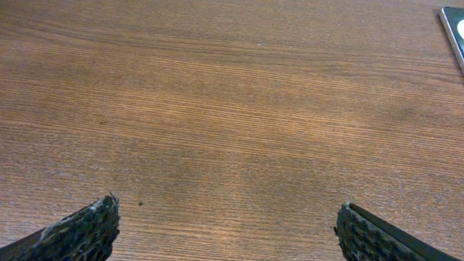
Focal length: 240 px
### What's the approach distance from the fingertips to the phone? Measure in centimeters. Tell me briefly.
Close to 26.2 cm.

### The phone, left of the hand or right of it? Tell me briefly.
Right, that's it.

